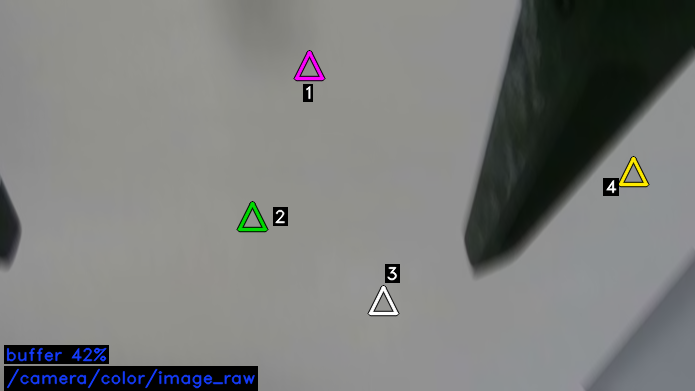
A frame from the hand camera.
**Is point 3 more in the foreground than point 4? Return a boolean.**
false

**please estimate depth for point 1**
That's 22.2 cm.

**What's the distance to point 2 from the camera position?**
It's about 27.6 cm away.

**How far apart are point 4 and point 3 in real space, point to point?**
roughly 14.0 cm

